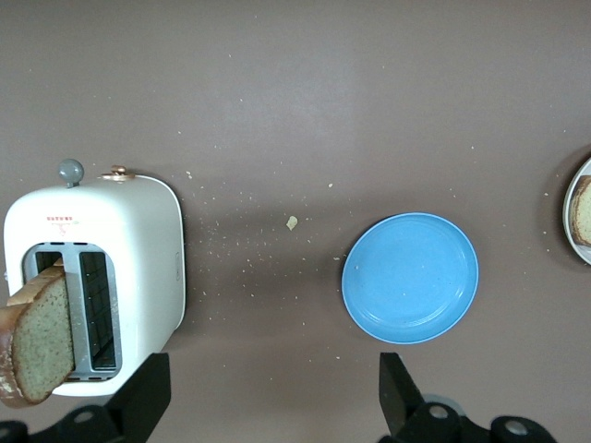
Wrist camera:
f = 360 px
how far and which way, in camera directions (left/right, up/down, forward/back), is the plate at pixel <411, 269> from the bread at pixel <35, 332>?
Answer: 39.7 centimetres right; 2.9 centimetres up; 21.3 centimetres forward.
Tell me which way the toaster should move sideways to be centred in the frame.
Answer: Right.
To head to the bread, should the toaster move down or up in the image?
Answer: Down.
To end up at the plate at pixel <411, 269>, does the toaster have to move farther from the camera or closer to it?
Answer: Farther.
